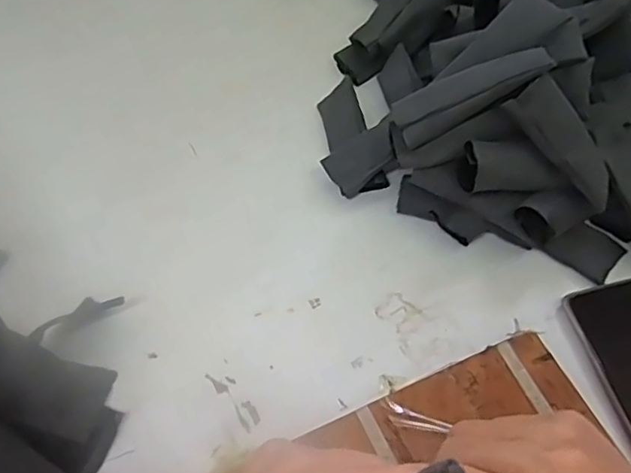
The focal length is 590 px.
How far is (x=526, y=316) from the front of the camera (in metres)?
0.449

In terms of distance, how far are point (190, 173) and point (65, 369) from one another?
19.7 cm

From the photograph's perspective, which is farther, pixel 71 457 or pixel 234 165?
pixel 234 165

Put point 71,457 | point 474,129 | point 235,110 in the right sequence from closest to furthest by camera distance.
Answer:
point 71,457 < point 474,129 < point 235,110

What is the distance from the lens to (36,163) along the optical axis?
0.550m

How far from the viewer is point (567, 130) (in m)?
0.418

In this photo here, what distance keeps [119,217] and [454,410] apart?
0.307m

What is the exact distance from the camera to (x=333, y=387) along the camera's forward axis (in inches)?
16.48

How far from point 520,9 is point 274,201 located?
231 mm

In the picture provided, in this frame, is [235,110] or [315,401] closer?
[315,401]

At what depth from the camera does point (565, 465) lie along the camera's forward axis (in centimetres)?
21.1

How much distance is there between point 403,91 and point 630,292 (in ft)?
0.788

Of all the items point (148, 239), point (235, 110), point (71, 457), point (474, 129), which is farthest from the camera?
point (235, 110)

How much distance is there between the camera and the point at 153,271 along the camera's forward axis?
1.546 ft

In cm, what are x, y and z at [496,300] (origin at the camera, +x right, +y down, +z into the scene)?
(13.4, 4.8, 45.0)

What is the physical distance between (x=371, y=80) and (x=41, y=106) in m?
0.337

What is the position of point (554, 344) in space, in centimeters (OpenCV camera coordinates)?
(17.1, 7.7, 43.7)

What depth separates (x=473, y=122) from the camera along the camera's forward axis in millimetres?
420

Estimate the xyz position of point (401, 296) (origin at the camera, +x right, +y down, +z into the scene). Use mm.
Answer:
(64, 46, 456)

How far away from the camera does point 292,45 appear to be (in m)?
0.614

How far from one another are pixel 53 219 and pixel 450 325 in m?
0.338

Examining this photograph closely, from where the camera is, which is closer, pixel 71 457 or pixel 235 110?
pixel 71 457

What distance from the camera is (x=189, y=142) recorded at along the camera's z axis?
541mm
